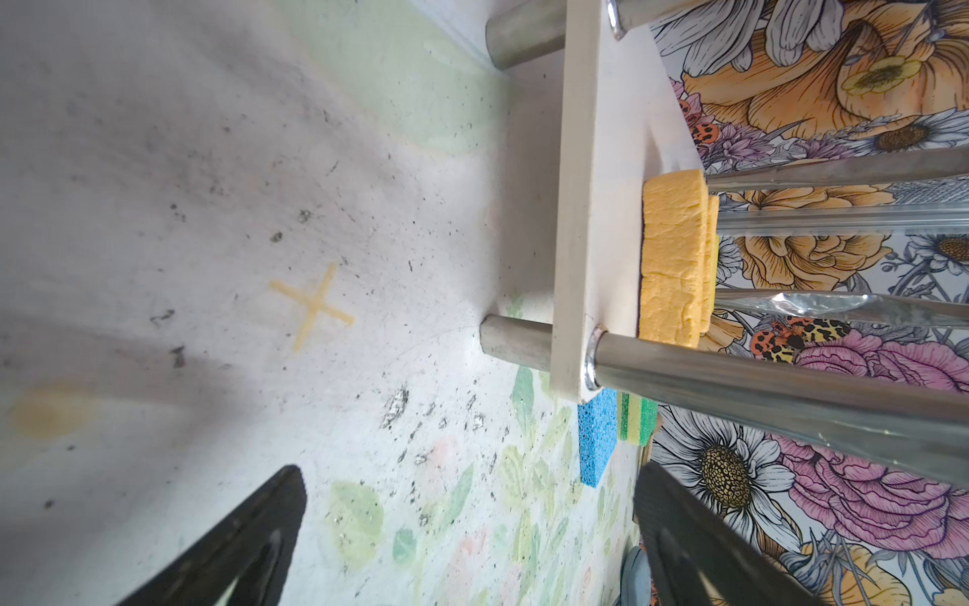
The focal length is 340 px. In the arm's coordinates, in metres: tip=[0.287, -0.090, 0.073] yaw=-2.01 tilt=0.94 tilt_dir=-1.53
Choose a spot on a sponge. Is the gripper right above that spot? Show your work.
Sponge: at (597, 413)
Spot straight below the gripper: (342, 421)
Error right in the picture ≈ 0.273 m
Error up in the picture ≈ -0.084 m (as if seen from straight overhead; perspective puts the point's pixel above the landing spot)
Picture right, in the arm's axes = (cos(yaw), sin(yaw)) = (cos(-2.01), sin(-2.01)) = (-0.425, -0.905)
Picture up, in the arm's axes = (-sin(yaw), cos(yaw)) = (0.905, -0.425)
Move = error right · picture right + error up · picture up = 0.273 · (-0.425, -0.905) + (-0.084) · (0.905, -0.425) = (-0.192, -0.211) m
Target = tip + move = (0.287, -0.090) + (-0.192, -0.211) = (0.095, -0.301) m
Distance to move = √((-0.192)² + (-0.211)²) = 0.285 m
Lined up (within 0.02 m)? 0.285 ≥ 0.02, so no
